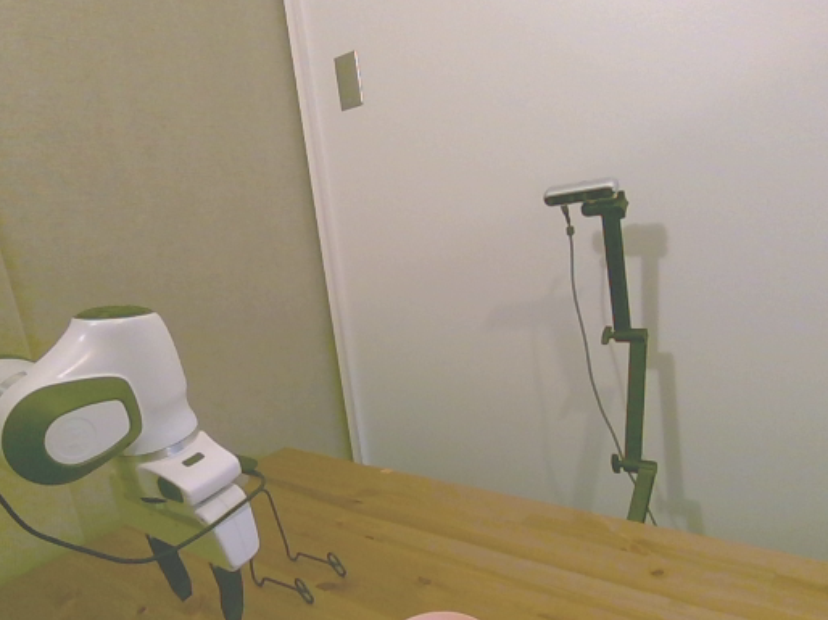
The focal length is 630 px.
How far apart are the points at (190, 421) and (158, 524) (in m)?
0.13
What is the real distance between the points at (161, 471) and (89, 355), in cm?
12.5
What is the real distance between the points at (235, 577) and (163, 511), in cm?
10.1
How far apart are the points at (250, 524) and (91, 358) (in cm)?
21.1
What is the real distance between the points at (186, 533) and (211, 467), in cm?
8.9
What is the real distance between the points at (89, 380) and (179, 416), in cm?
9.8
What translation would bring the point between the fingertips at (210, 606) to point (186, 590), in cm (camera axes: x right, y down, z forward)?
-3.3, -1.1, 2.1
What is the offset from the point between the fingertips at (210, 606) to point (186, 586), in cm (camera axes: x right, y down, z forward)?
-3.3, -1.5, 2.1
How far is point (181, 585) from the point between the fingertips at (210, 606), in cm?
4.4
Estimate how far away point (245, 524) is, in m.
0.60
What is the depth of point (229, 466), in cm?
59.9
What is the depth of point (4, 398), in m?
0.51
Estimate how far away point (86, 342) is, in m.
0.54
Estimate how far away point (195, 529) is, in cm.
61.4
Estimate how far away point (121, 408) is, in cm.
53.9
